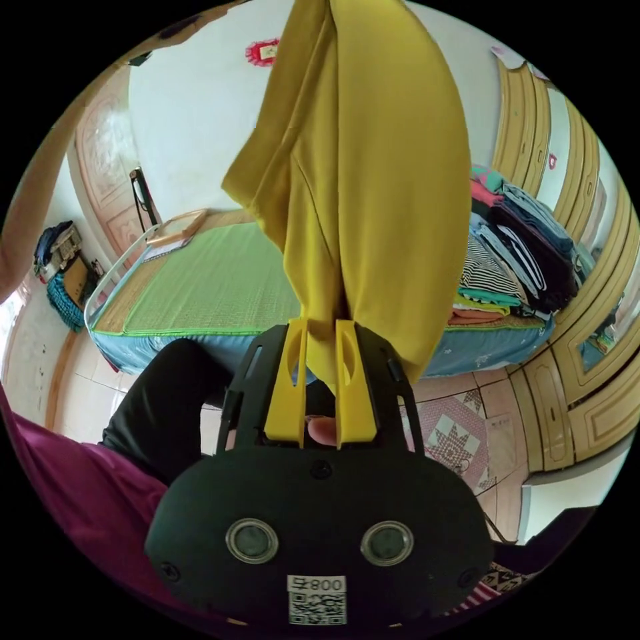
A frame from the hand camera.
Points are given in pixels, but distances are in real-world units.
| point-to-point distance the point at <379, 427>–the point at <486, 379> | 1248 millimeters |
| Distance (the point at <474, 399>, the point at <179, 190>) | 2424 millimeters |
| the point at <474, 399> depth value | 772 millimeters |
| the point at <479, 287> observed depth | 388 millimeters |
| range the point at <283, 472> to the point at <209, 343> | 521 millimeters |
